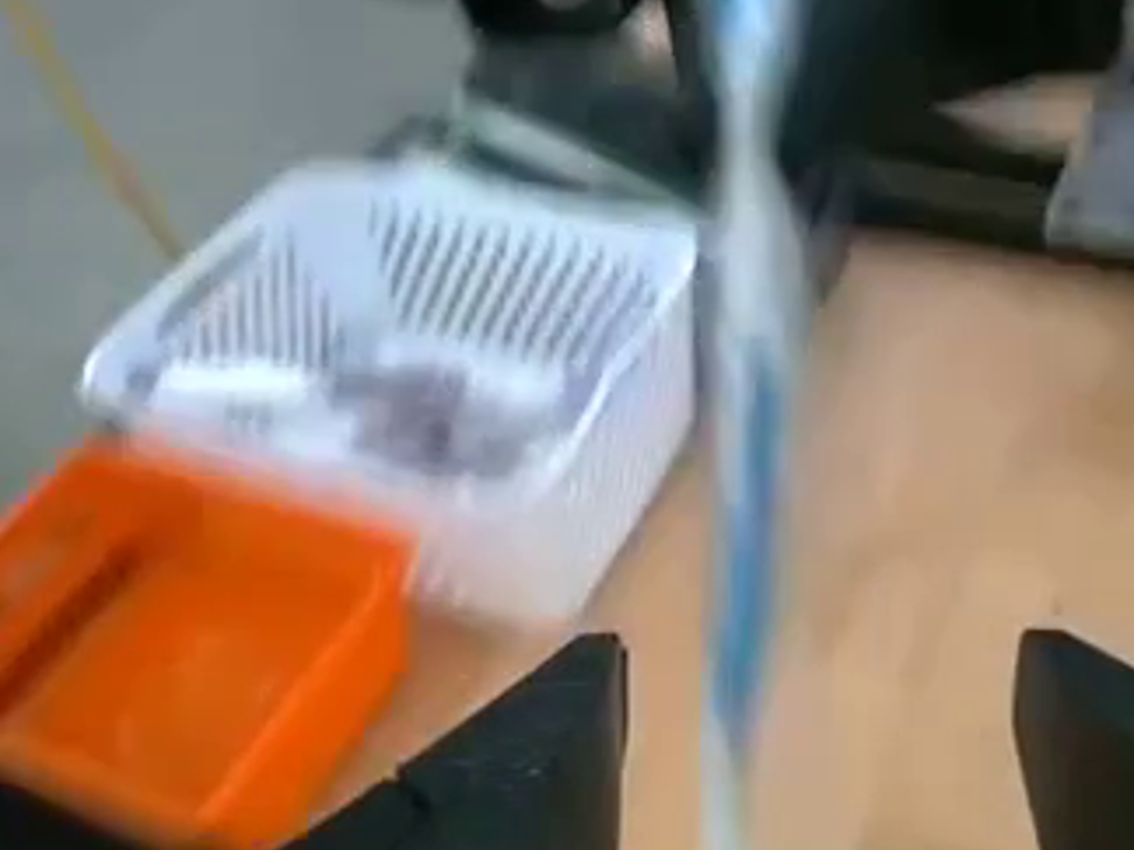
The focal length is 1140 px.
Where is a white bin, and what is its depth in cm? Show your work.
Pixel: (386, 257)
Opposite edges: (229, 220), (663, 469)
Apparent size = √((663 - 229)² + (469 - 220)²) = 500 px
Real size ≈ 20.4 cm
Distance = focal length × real size / apparent size = 1140 × 20.4 / 500 = 46.5 cm
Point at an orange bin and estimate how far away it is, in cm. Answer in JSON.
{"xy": [145, 659], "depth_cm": 41.4}
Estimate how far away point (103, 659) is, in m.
0.42
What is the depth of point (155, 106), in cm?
255.3
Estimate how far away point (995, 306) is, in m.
0.51
